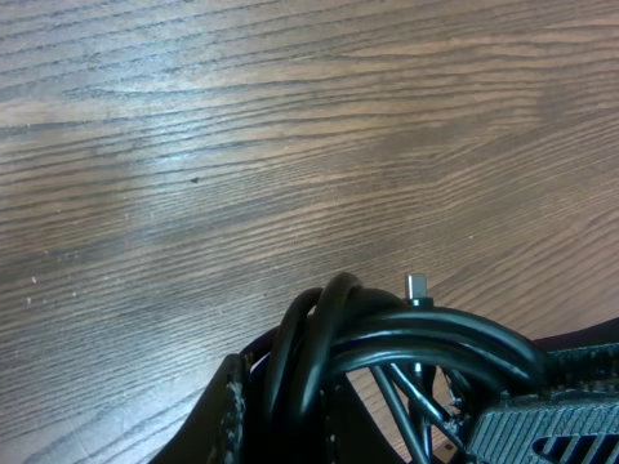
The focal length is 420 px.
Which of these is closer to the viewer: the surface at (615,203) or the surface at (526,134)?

the surface at (526,134)

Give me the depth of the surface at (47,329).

approx. 206 mm

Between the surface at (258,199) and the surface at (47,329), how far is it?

approx. 130 mm

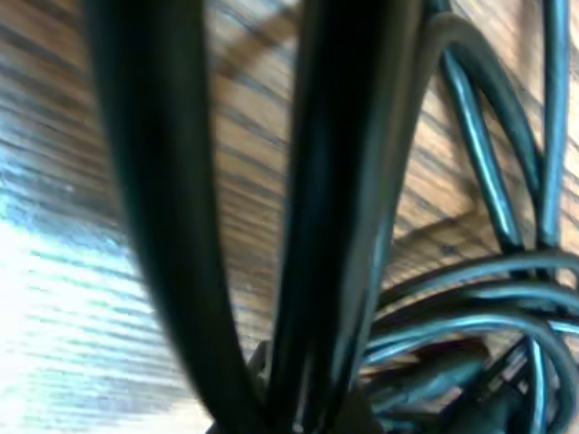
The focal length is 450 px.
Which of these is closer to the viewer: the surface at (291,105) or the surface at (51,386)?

the surface at (291,105)

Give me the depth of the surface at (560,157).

approx. 95 mm

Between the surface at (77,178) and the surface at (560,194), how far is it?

approx. 101 mm

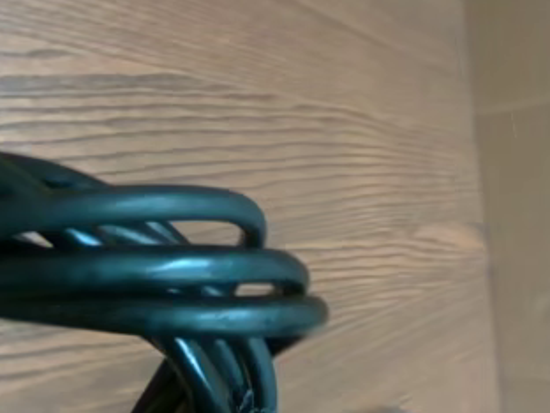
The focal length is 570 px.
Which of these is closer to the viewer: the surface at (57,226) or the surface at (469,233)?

the surface at (57,226)

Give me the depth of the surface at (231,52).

approx. 419 mm

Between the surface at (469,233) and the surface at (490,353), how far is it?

approx. 177 mm

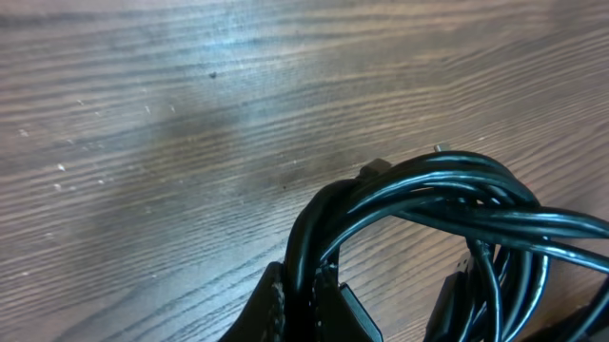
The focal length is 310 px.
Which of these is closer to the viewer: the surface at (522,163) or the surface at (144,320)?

the surface at (144,320)

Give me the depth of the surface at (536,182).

approx. 280 mm

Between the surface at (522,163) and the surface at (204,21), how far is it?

approx. 278 mm

